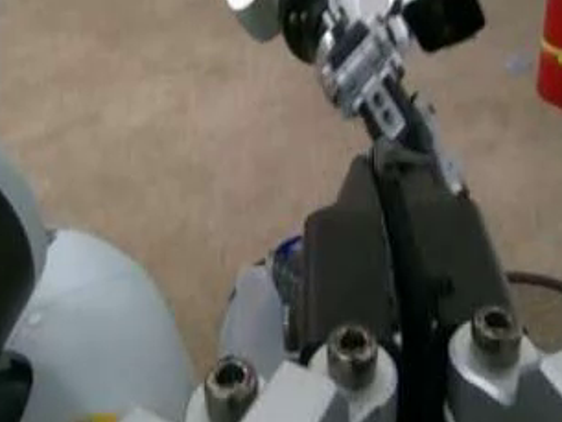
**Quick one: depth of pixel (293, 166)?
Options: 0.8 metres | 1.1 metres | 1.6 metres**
1.1 metres

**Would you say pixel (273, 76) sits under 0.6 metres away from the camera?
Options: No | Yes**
No

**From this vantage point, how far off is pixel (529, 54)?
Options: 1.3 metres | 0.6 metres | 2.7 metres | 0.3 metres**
1.3 metres

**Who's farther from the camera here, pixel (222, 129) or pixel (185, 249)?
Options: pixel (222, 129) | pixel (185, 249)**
pixel (222, 129)

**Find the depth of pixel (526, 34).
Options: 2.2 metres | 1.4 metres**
1.4 metres

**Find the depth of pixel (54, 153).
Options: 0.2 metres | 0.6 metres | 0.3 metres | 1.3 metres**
1.3 metres

